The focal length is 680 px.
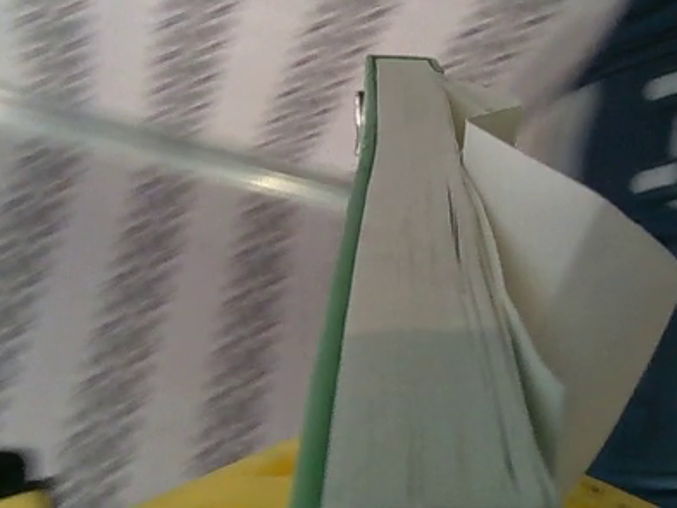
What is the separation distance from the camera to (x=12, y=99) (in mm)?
825

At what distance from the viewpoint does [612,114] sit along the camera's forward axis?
428 millimetres

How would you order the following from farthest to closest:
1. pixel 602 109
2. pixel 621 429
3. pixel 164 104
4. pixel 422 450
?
1. pixel 164 104
2. pixel 602 109
3. pixel 621 429
4. pixel 422 450

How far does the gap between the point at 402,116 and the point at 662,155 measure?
31.6 cm

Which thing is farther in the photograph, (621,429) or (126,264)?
(126,264)

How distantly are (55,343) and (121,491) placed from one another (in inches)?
6.86

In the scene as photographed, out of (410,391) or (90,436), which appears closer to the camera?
(410,391)

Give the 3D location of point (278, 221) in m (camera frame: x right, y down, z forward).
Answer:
(-0.078, -0.044, 0.893)

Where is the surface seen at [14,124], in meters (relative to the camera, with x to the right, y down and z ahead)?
(-0.388, -0.156, 0.829)

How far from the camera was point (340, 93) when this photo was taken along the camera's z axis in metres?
0.745

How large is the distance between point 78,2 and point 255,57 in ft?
0.580

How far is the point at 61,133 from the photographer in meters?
0.842

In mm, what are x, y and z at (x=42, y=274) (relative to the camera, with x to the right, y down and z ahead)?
(-332, 22, 787)

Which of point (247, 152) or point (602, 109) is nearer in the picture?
point (602, 109)

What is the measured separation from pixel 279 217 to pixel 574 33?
0.447 metres

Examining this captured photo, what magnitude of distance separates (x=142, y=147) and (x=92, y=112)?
0.072 metres

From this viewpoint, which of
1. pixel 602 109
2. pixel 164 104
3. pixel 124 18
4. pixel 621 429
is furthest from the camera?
pixel 164 104

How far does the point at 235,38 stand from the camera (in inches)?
26.81

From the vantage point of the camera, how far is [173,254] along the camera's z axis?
2.754 feet

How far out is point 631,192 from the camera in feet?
1.279

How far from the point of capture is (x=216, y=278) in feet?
2.775

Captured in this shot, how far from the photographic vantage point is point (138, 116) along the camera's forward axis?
0.848 meters

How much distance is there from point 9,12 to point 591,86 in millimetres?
573
